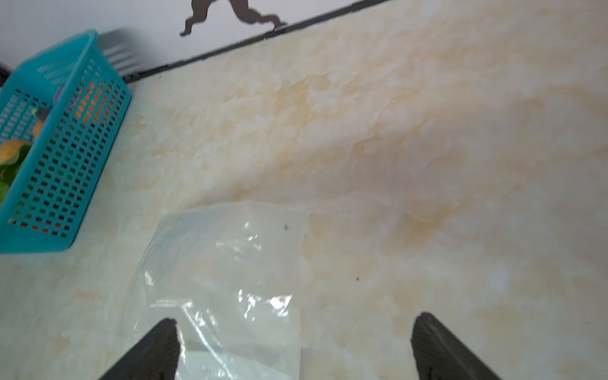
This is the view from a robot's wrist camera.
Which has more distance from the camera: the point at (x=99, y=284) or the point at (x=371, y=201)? the point at (x=99, y=284)
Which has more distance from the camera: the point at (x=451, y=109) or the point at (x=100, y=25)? the point at (x=100, y=25)
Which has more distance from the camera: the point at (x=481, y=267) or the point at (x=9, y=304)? the point at (x=9, y=304)
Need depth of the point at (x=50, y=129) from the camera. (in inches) 14.4 inches
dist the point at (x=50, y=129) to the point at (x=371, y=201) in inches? 17.0 inches
